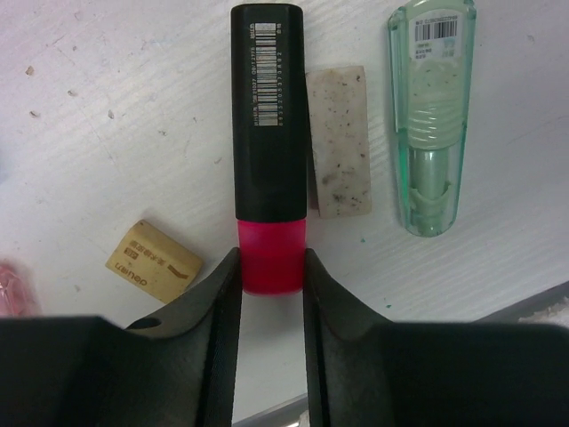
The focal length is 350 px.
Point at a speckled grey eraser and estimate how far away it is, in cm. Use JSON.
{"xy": [338, 143], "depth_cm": 12.6}
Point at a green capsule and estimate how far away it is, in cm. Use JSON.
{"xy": [431, 116], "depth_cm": 12.1}
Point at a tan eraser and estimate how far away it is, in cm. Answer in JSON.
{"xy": [153, 258], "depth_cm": 13.9}
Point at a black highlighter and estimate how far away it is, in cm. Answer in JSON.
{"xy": [268, 116], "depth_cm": 11.8}
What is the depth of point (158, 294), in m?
0.14
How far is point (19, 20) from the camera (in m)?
0.12
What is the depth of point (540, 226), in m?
0.15
